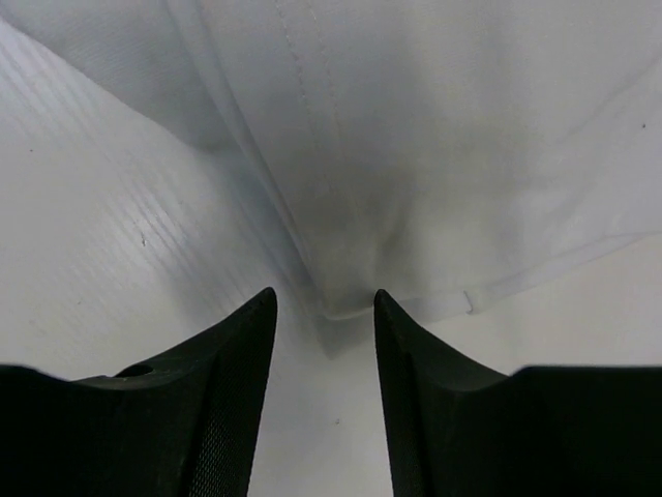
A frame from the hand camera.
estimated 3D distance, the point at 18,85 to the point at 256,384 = 10.6 cm
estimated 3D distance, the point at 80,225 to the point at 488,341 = 18.1 cm
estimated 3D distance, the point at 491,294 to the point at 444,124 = 8.6 cm
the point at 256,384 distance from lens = 11.1 cm
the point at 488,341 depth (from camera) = 19.9 cm
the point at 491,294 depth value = 18.3 cm
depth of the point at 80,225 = 13.4 cm
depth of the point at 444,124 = 13.4 cm
